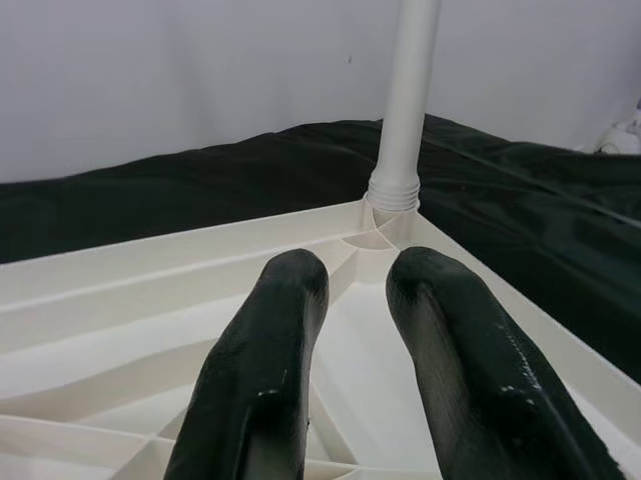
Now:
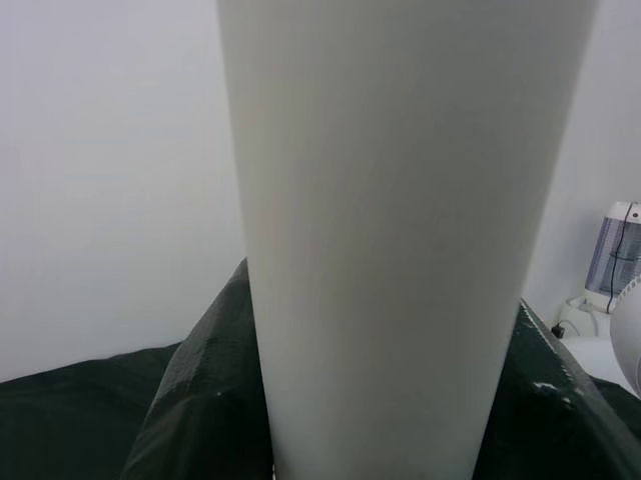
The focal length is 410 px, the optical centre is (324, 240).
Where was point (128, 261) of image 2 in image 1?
[197, 21]
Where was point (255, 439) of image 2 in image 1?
on the gripper
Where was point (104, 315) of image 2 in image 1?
[181, 85]
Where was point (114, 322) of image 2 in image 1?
[191, 94]
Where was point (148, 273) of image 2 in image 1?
[218, 38]
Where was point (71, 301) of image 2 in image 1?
[148, 66]
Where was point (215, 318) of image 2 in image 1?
on the gripper
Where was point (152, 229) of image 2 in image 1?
out of view
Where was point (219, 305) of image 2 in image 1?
on the gripper
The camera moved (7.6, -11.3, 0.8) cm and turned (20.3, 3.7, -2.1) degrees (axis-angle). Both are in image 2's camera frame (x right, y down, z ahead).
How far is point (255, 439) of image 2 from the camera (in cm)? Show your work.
In image 1: it moves with the camera, so can't triangulate
Depth: about 6.1 cm
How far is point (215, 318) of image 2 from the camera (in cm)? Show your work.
In image 1: it moves with the camera, so can't triangulate
Depth: about 6.6 cm
